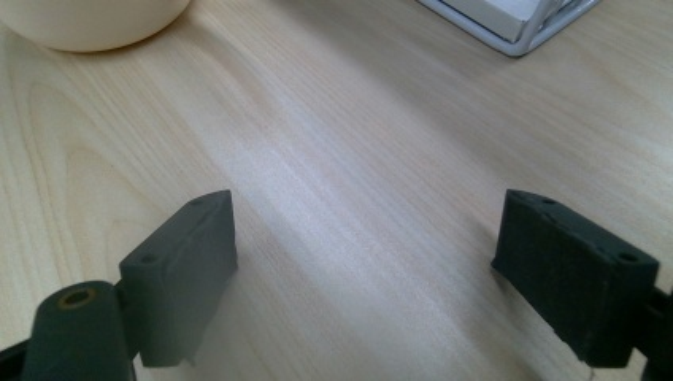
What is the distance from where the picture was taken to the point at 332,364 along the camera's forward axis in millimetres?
99

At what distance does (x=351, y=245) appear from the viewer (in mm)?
114

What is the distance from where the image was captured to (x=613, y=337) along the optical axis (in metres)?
0.065

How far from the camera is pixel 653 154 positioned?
129mm

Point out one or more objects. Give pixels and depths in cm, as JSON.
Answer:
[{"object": "mug", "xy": [91, 23], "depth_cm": 14.1}]

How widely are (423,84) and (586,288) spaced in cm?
10.0

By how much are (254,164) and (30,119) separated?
3.76 inches

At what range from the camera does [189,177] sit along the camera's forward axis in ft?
0.411

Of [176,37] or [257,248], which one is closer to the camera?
[257,248]

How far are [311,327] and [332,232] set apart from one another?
0.031 metres

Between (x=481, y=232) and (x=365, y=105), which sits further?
(x=365, y=105)

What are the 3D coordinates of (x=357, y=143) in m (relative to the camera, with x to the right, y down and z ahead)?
(0.008, -0.017, 0.130)

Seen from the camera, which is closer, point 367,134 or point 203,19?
point 367,134

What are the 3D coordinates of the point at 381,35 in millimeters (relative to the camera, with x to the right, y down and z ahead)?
(21, -69, 154)

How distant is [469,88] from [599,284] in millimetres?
99

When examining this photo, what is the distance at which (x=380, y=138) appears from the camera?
0.131 m

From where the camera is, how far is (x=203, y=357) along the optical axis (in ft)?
0.330

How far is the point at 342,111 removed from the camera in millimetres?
136
